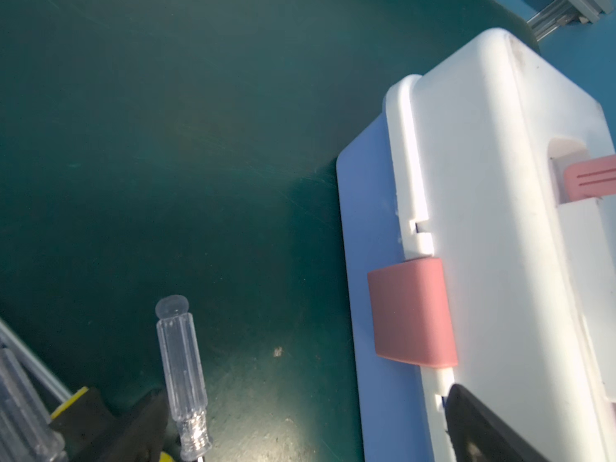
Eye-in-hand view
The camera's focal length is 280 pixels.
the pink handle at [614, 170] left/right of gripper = Right
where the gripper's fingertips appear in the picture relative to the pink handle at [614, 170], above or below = Below
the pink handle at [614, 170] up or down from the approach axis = Up
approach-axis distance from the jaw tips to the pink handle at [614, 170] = 7 cm
